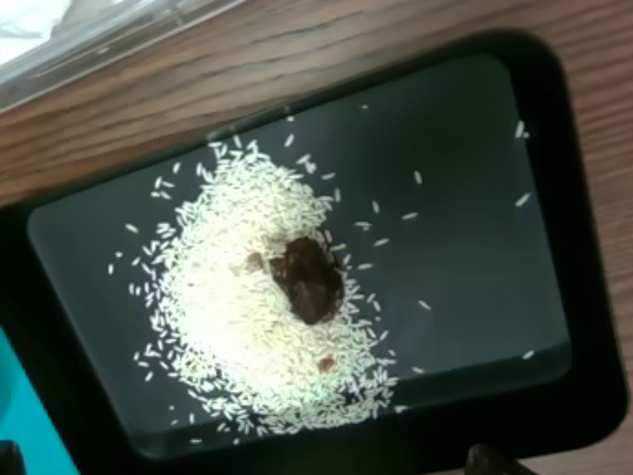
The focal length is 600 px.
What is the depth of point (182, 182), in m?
0.29
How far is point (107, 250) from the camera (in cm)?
31.4
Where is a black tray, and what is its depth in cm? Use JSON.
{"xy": [492, 257], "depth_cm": 27.9}
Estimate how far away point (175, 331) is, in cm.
32.3
